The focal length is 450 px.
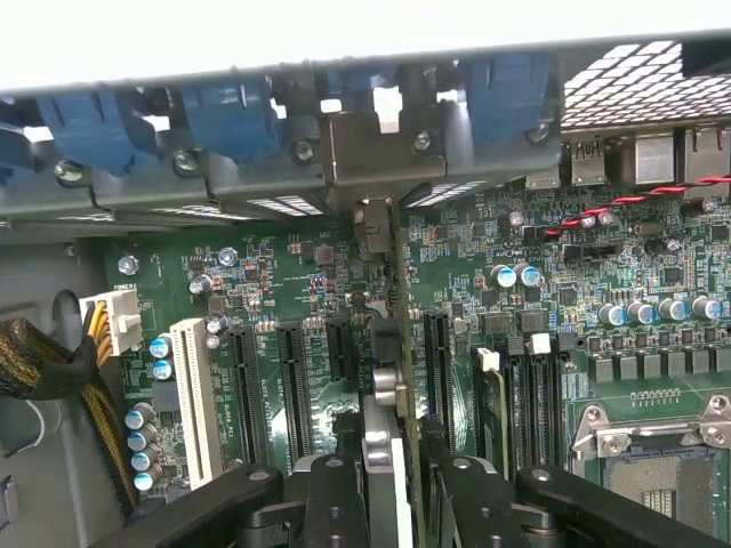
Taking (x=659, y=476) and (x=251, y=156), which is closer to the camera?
(x=251, y=156)

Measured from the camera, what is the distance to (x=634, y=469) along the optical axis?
0.20 meters

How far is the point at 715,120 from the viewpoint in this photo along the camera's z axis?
152 mm

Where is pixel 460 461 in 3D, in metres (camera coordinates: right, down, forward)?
(0.023, 0.044, 0.109)

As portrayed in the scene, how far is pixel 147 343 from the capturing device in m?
0.19

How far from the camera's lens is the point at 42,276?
0.16 m

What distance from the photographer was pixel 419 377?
19.2cm

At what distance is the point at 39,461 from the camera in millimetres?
152

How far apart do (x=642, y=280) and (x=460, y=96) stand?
0.16 metres

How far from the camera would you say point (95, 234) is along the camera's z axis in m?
0.16

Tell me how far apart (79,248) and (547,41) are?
193mm

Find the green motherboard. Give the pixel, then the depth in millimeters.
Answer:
[547, 297], 191 millimeters

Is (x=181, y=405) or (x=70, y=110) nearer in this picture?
(x=70, y=110)

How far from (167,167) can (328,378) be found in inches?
5.23

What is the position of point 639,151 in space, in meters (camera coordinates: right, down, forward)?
(0.098, -0.046, 0.159)

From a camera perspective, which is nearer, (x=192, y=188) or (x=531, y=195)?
(x=192, y=188)

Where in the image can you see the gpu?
(382, 377)

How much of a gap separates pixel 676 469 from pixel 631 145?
14.5cm

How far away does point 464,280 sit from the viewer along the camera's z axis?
190mm
